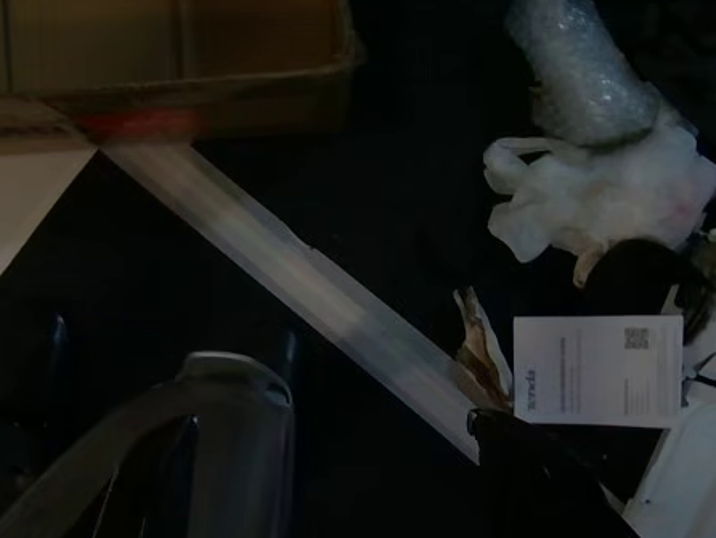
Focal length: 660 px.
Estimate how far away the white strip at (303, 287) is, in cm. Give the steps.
Real size ≈ 5.9 cm
Edge pixels: (289, 305), (328, 259)
Size in pixels = sqrt((328 - 289)^2 + (305 - 259)^2) = 60 px
Distance from the camera = focal length * real size / size in pixels = 660 * 5.9 / 60 = 64.9 cm
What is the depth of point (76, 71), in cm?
61.2
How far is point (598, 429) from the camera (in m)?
0.647
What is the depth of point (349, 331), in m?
0.647
